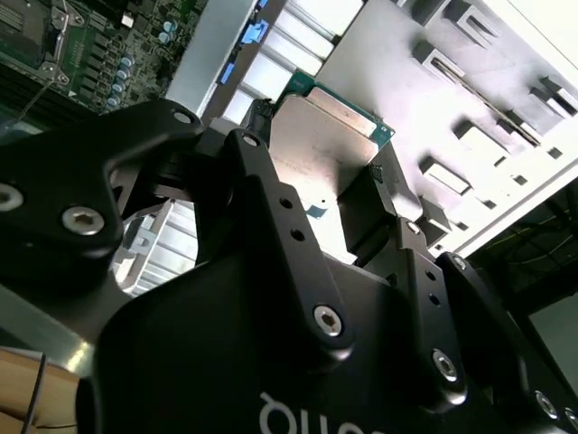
Prompt: What's the camera depth reading for pixel [314, 17], in metres?
Response: 0.293 metres

Prompt: Say the depth of pixel [55, 31]. (Unit: metres)
Response: 0.289 metres

Prompt: Which sits closer to the camera, pixel [438, 191] or pixel [284, 111], in this frame?
Response: pixel [284, 111]

Prompt: In terms of distance to the camera, which is greater: pixel [102, 117] or pixel [209, 409]?
Response: pixel [102, 117]

